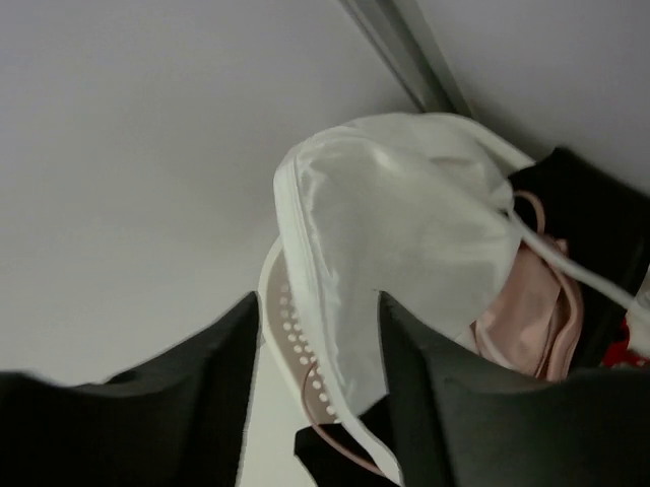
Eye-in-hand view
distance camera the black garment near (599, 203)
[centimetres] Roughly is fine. 21
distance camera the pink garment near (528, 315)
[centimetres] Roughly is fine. 21
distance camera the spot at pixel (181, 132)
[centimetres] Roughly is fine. 25
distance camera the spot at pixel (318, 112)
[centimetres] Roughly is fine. 29
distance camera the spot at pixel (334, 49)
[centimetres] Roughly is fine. 26
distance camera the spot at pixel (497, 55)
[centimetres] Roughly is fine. 20
